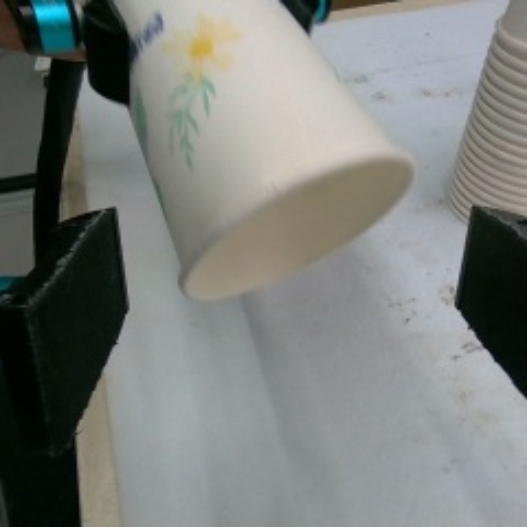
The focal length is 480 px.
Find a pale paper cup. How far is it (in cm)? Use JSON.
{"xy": [279, 170], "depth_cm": 9.6}
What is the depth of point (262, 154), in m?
0.10
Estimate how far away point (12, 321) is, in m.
0.07
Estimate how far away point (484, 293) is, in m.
0.10
